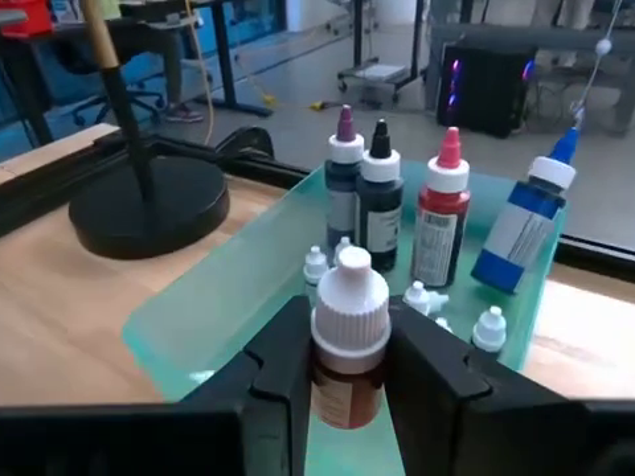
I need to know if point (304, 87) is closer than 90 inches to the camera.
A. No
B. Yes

A

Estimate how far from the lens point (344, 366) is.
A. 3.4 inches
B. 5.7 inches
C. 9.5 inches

A

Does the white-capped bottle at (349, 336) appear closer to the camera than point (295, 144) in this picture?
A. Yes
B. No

A

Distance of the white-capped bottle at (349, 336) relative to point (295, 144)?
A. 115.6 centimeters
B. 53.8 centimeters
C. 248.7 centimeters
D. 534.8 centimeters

C

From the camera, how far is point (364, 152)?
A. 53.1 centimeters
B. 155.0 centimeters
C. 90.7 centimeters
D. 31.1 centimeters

D

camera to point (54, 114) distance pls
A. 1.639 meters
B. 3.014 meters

B

